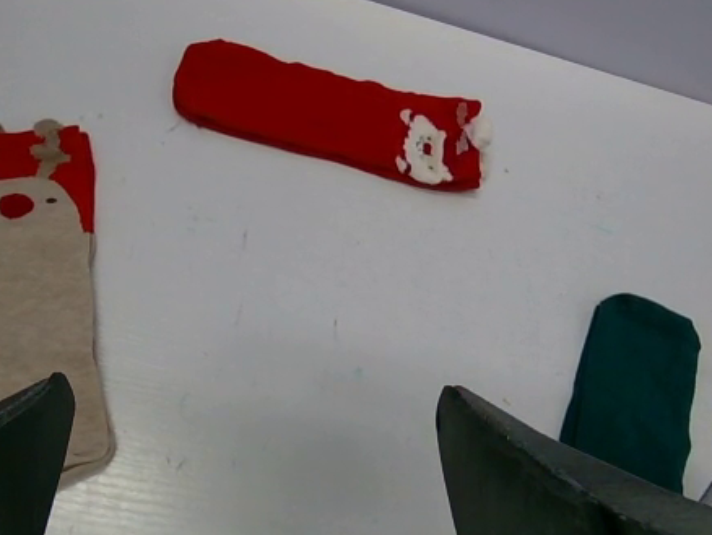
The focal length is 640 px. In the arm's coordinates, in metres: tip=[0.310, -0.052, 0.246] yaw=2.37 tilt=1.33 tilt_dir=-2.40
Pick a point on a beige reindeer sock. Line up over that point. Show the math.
Beige reindeer sock: pixel (23, 182)
Spot straight below the gripper: (177, 526)
Error right in the picture: about -0.115 m
Error up in the picture: about 0.203 m
Picture right, in the arm's axes = (cos(yaw), sin(yaw)) = (cos(2.37), sin(2.37)) = (-0.717, 0.697)
Picture up, in the arm's axes = (-sin(yaw), cos(yaw)) = (-0.697, -0.717)
Move = error right * picture right + error up * picture up = -0.115 * (-0.717, 0.697) + 0.203 * (-0.697, -0.717) = (-0.059, -0.226) m
Target = tip + move = (0.310, -0.052) + (-0.059, -0.226) = (0.251, -0.278) m
Length of the move = sqrt((-0.059)^2 + (-0.226)^2) = 0.234 m
Already lined up (within 0.02 m)? 0.234 >= 0.02, so no
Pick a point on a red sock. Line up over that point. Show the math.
Red sock: pixel (402, 137)
Spot straight below the gripper: (177, 526)
Error right in the picture: about 0.145 m
Error up in the picture: about 0.287 m
Picture right, in the arm's axes = (cos(yaw), sin(yaw)) = (cos(2.37), sin(2.37)) = (-0.717, 0.697)
Picture up, in the arm's axes = (-sin(yaw), cos(yaw)) = (-0.697, -0.717)
Move = error right * picture right + error up * picture up = 0.145 * (-0.717, 0.697) + 0.287 * (-0.697, -0.717) = (-0.304, -0.105) m
Target = tip + move = (0.310, -0.052) + (-0.304, -0.105) = (0.006, -0.157) m
Length of the move = sqrt((-0.304)^2 + (-0.105)^2) = 0.322 m
Already lined up (within 0.02 m)? 0.322 >= 0.02, so no
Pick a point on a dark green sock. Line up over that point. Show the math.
Dark green sock: pixel (629, 407)
Spot straight below the gripper: (177, 526)
Error right in the picture: about 0.304 m
Error up in the picture: about 0.088 m
Picture right, in the arm's axes = (cos(yaw), sin(yaw)) = (cos(2.37), sin(2.37)) = (-0.717, 0.697)
Picture up, in the arm's axes = (-sin(yaw), cos(yaw)) = (-0.697, -0.717)
Move = error right * picture right + error up * picture up = 0.304 * (-0.717, 0.697) + 0.088 * (-0.697, -0.717) = (-0.279, 0.149) m
Target = tip + move = (0.310, -0.052) + (-0.279, 0.149) = (0.031, 0.097) m
Length of the move = sqrt((-0.279)^2 + 0.149^2) = 0.316 m
Already lined up (within 0.02 m)? 0.316 >= 0.02, so no
